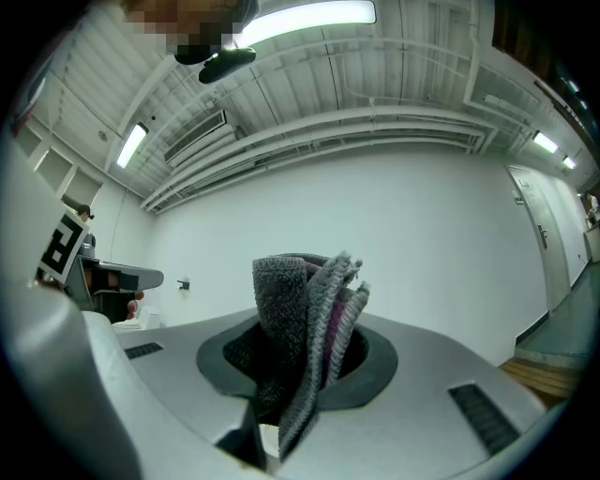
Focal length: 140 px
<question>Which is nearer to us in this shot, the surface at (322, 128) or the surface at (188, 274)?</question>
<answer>The surface at (322, 128)</answer>
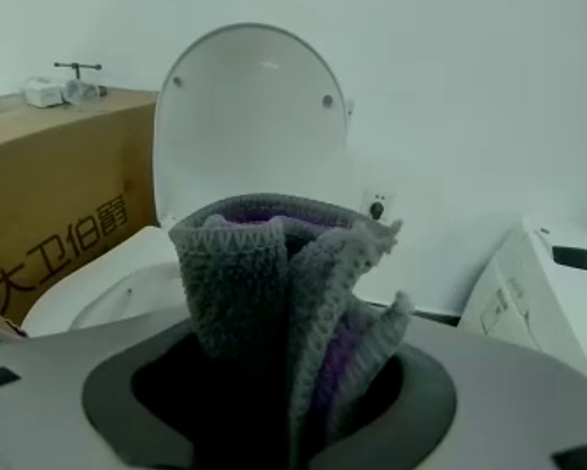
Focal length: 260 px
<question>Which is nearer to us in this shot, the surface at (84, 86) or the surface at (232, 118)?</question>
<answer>The surface at (232, 118)</answer>
